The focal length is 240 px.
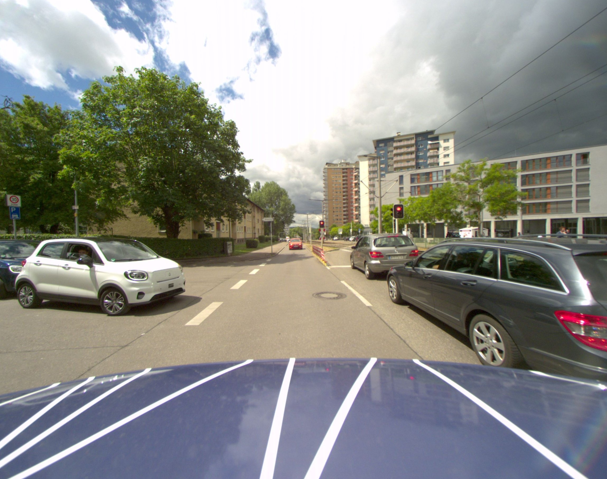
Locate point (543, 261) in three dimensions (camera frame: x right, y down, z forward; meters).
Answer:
(2.26, 0.21, 2.39)

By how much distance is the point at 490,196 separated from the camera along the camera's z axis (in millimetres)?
23267

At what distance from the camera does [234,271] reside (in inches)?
454

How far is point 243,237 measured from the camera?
48028 millimetres

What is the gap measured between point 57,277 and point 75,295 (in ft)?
1.99

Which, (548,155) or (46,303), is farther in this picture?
(548,155)

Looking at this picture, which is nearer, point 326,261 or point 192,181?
point 192,181

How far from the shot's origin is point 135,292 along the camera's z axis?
4.55 meters

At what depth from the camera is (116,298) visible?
4506mm

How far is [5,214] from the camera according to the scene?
13.8 m

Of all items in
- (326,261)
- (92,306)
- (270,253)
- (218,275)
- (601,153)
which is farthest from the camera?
(601,153)

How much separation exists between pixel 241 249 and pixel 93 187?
56.3ft

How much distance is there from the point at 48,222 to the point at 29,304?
49.7 ft

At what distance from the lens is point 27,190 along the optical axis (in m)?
14.0

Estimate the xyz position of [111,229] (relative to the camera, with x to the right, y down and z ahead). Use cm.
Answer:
(-1976, -97, 2366)

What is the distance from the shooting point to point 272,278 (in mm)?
9534

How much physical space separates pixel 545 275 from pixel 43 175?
23.6 meters

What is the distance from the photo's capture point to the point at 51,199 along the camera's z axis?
16.0 metres

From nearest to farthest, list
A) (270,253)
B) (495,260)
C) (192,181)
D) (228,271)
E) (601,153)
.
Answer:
(495,260) < (228,271) < (192,181) < (270,253) < (601,153)

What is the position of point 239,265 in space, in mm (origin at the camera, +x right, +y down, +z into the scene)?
(-3860, 1556, 14069)

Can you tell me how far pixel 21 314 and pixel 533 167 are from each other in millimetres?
67818

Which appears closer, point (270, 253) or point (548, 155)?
point (270, 253)

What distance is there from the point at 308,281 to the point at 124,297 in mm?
5665
